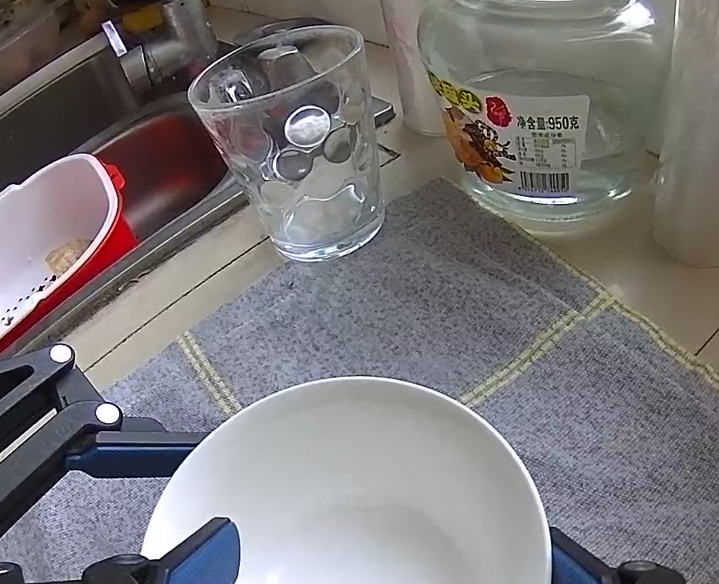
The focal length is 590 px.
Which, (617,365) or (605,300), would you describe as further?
(605,300)

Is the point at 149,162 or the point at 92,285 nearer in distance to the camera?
the point at 92,285

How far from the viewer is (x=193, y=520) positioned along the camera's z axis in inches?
5.84

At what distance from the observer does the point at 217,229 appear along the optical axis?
0.338 m

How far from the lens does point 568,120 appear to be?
0.744ft

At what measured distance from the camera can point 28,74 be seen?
0.752m

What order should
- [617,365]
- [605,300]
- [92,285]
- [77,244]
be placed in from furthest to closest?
[77,244] > [92,285] > [605,300] > [617,365]

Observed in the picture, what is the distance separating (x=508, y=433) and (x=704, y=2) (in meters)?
0.179

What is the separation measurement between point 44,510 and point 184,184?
0.981 feet

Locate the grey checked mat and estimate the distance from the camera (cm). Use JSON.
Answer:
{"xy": [645, 422], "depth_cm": 19.7}

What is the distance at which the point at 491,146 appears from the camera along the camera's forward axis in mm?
254

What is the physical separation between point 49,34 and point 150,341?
73.7cm

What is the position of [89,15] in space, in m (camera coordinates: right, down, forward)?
(-0.425, -0.456, 0.809)

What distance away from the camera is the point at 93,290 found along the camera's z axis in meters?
0.317

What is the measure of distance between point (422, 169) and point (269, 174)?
105 mm

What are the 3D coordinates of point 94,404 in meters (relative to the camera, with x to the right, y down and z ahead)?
(-0.080, 0.031, 0.165)

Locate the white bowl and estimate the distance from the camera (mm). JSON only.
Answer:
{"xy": [357, 533], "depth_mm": 153}

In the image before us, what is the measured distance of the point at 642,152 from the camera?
245 mm

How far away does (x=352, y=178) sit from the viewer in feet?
0.886
